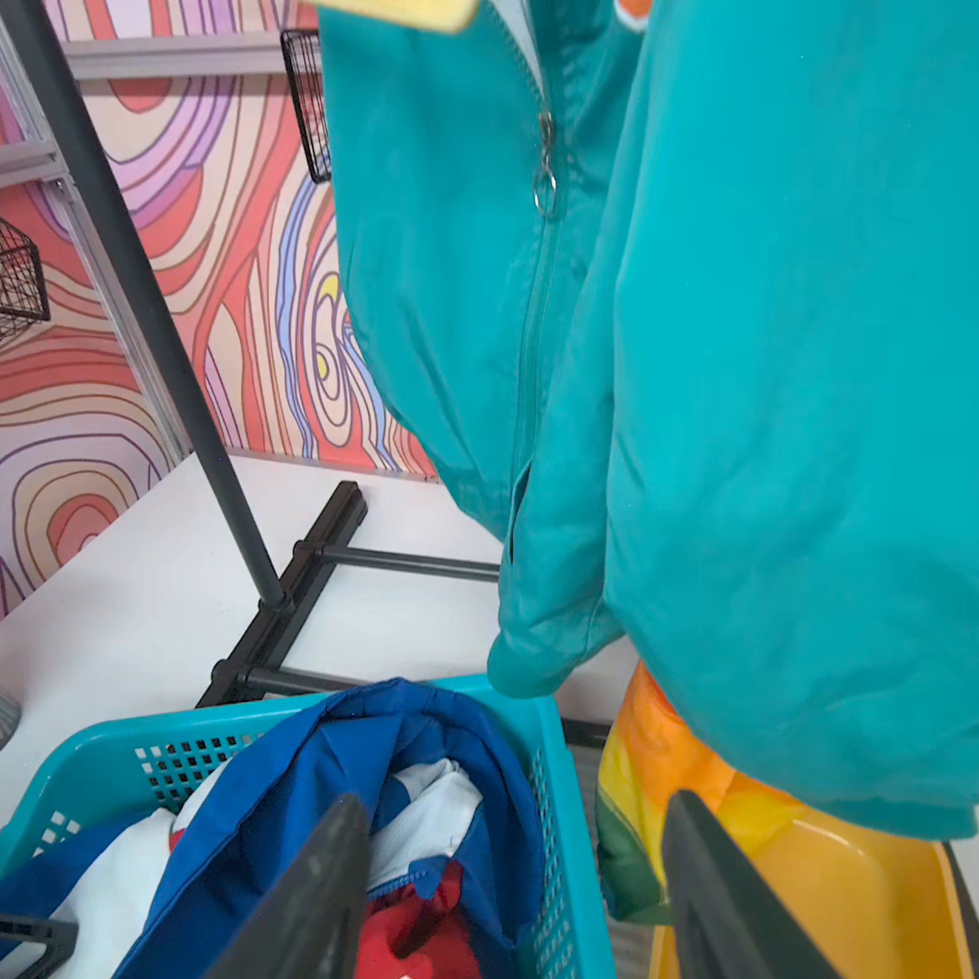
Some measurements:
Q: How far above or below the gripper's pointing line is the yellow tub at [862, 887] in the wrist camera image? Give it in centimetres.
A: Down: 32 cm.
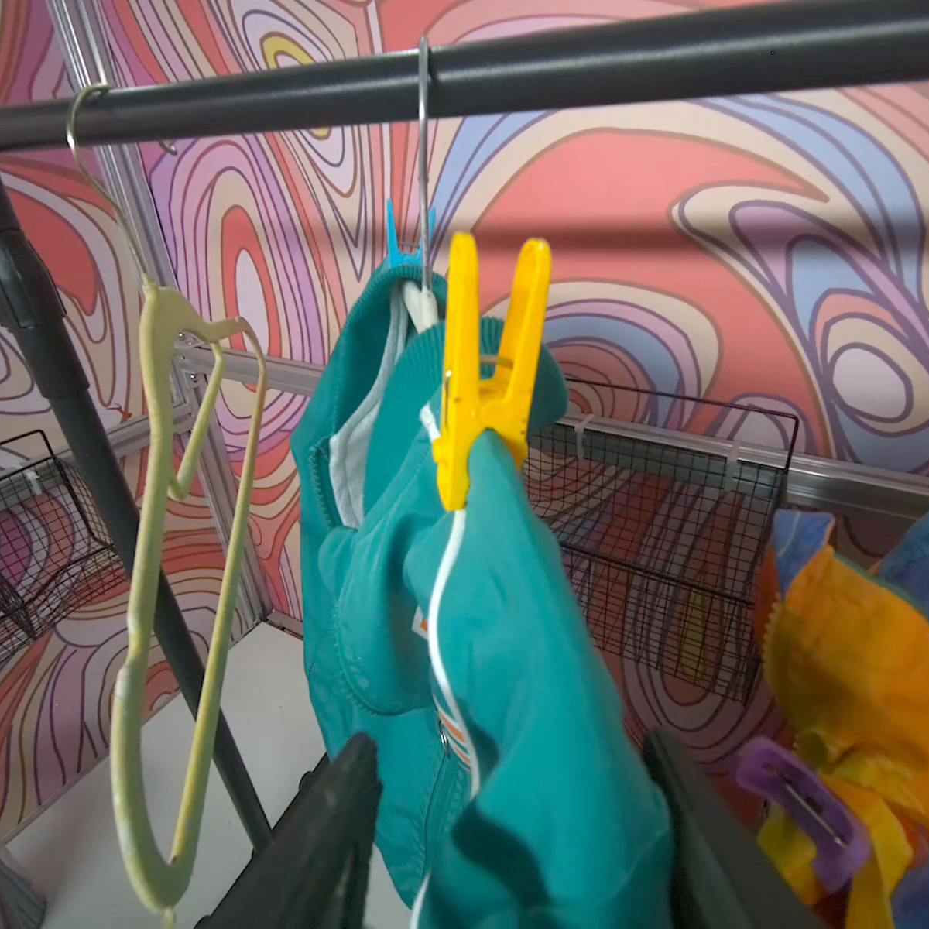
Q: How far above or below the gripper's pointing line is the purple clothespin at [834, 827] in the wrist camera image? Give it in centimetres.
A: Down: 3 cm.
